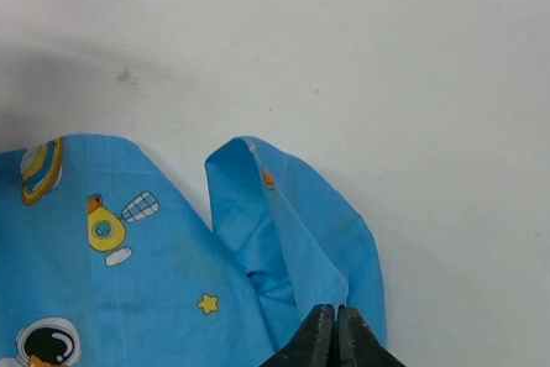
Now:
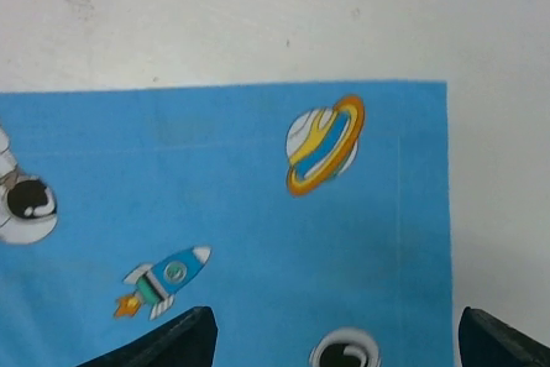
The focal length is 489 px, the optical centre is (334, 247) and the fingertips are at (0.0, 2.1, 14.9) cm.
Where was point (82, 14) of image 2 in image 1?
[131, 92]
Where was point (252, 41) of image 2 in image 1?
[245, 108]
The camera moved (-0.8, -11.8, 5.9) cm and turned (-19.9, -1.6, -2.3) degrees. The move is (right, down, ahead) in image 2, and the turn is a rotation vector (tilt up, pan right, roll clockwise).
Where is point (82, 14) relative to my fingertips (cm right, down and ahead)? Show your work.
In image 1: (131, 92)
Lens distortion: small
Corrected for the turn = (131, 92) rotated by (19.9, 1.6, 2.3) degrees = (119, -135)
Shift in y = -135 - 14 = -149 px
Pixels from centre = -135 - 247 = -382 px
Depth = (focal length * move down - pixels from centre * move ahead) / shift = (489 * (-11.8) - (-382) * 5.9) / (-149) = (-5770.2 - (-2253.8)) / (-149) = -3516.4 / (-149) = 23.6 cm
Right of the camera: about -12.4 cm
Down from the camera: about -11.5 cm
Offset = (right, down, depth) - fingertips = (-12.4, -11.5, 23.6) - (0.0, 2.1, 14.9) = (-12.4, -13.6, 8.7) cm
Between the fingers? no
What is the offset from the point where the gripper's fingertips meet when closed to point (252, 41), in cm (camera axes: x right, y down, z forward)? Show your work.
In image 1: (245, 108)
Lens distortion: small
Corrected for the turn = (245, 108) rotated by (19.9, 1.6, 2.3) degrees = (254, -108)
Shift in y = -108 - 41 = -149 px
Pixels from centre = -108 - 247 = -355 px
Depth = (focal length * move down - pixels from centre * move ahead) / shift = (489 * (-11.8) - (-355) * 5.9) / (-149) = (-5770.2 - (-2094.5)) / (-149) = -3675.7 / (-149) = 24.7 cm
Right of the camera = (x - centre x) * depth / focal length = (252 - 334) * 24.7 / 489 = -4.1 cm
Down from the camera = (y - centre y) * depth / focal length = (41 - 247) * 24.7 / 489 = -10.4 cm
Offset = (right, down, depth) - fingertips = (-4.1, -10.4, 24.7) - (0.0, 2.1, 14.9) = (-4.1, -12.5, 9.8) cm
Between the fingers? no
